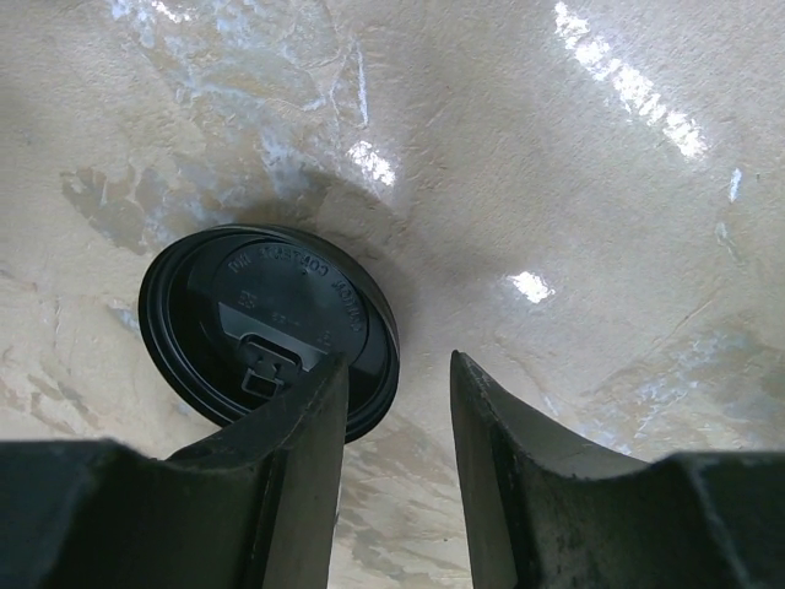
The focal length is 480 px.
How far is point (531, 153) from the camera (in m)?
0.146
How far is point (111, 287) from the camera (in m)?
0.199
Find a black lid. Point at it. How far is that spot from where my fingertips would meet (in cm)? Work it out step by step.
Where the fingertips would meet: at (397, 360), depth ≈ 14.9 cm
Black lid: at (247, 303), depth ≈ 17.5 cm
Forward = object depth − fingertip depth = 17.5 − 14.9 = 2.6 cm
Right of the fingertips ≈ -5.5 cm
Down from the fingertips ≈ -1.7 cm
Total distance = √(forward² + right² + down²) = √(2.6² + (-5.5)² + (-1.7)²) = 6.3 cm
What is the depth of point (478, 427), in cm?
9.0
